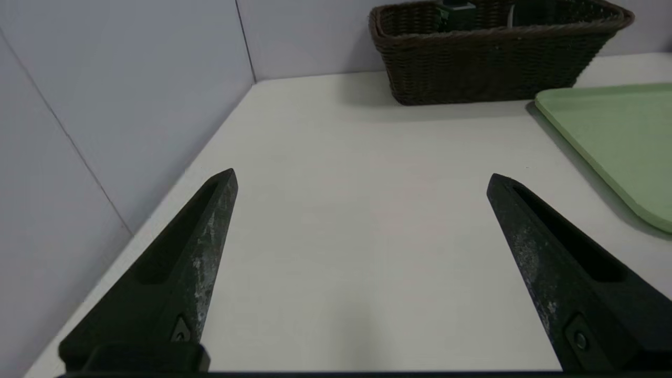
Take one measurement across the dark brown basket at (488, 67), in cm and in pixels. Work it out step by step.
Real span ≈ 25.6 cm
Edge pixels: (380, 54), (605, 44)
Span in the image = √((605 - 380)² + (54 - 44)²) = 225 px
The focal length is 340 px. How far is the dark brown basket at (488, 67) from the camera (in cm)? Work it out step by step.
Depth = focal length · real span / span in the image = 340 · 25.6 / 225 = 38.7 cm
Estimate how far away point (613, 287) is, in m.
0.07
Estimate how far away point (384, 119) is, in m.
0.45
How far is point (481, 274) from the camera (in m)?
0.24
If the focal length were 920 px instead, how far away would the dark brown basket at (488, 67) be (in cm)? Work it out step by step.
Depth = focal length · real span / span in the image = 920 · 25.6 / 225 = 104.7 cm
